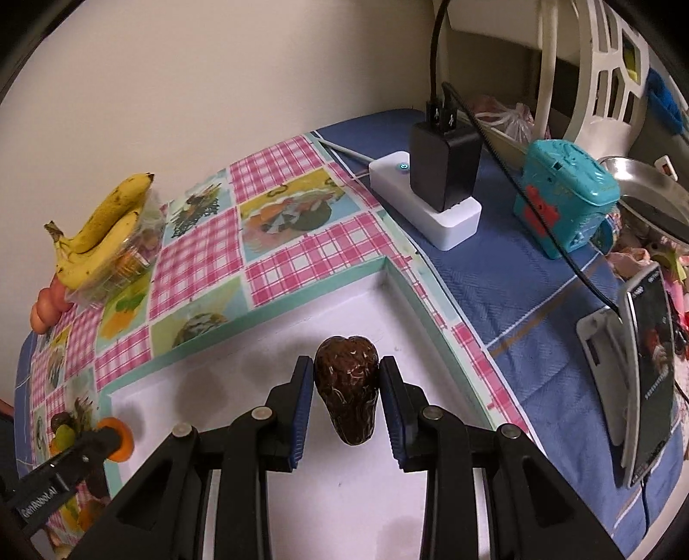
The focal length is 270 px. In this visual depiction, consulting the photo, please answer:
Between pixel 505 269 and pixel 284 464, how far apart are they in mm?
207

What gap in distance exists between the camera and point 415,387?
91 mm

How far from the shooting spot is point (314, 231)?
0.230 metres

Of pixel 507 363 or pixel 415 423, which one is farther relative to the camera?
pixel 507 363

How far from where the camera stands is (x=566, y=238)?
0.159 meters

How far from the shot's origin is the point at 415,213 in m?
0.214

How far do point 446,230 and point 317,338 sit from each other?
129 mm

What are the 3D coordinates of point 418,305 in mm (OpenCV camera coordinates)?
(46, 6, 158)

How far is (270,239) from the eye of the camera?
23.7 cm

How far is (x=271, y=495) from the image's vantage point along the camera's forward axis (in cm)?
13.4

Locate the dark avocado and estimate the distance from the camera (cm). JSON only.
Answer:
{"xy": [347, 394], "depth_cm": 10.9}

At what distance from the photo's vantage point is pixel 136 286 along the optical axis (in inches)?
10.40

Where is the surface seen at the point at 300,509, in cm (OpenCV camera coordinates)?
(-2.7, 13.7, 12.7)

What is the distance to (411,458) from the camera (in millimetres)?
62

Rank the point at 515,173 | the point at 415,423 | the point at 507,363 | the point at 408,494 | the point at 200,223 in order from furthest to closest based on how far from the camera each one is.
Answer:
the point at 200,223
the point at 515,173
the point at 507,363
the point at 408,494
the point at 415,423

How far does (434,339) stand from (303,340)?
91mm

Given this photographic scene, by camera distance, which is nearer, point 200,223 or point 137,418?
point 137,418

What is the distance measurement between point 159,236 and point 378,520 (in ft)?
1.304
